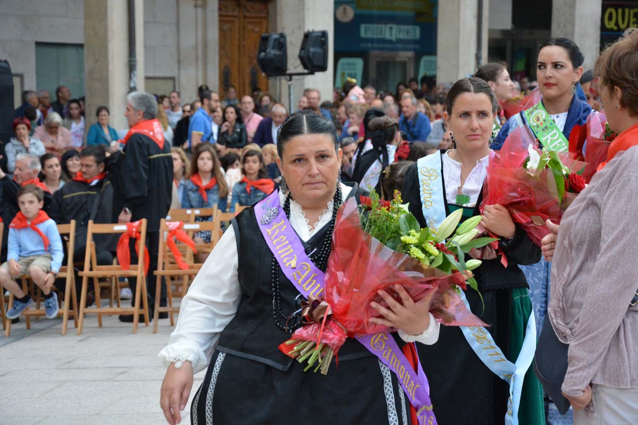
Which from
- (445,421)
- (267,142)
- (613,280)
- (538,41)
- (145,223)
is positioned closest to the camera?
(613,280)

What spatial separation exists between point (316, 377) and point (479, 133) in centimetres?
166

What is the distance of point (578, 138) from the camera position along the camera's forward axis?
3969 mm

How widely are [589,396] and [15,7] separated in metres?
17.7

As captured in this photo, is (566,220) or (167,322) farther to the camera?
(167,322)

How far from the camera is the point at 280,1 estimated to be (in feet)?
52.6

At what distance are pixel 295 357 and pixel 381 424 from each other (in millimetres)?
354

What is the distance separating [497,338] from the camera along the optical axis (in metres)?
3.82

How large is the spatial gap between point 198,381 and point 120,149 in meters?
4.14

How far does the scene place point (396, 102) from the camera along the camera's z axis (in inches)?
677

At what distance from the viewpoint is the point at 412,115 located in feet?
39.2

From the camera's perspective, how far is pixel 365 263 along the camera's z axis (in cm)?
261

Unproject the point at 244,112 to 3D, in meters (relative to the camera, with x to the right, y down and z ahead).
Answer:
(-1.23, -1.65, 13.70)

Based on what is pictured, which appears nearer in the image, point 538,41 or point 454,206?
point 454,206

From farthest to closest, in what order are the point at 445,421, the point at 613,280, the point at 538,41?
the point at 538,41 → the point at 445,421 → the point at 613,280

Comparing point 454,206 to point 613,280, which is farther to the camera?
point 454,206

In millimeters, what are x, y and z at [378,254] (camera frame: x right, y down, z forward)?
(186, 132, 2588)

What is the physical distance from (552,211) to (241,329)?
4.75 ft

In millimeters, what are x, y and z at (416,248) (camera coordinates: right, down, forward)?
(304, 114, 2586)

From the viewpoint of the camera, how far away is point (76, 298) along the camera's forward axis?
855 cm

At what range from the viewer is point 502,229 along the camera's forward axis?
11.6 feet

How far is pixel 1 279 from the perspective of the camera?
7980 millimetres

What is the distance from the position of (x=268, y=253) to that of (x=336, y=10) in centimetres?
2151
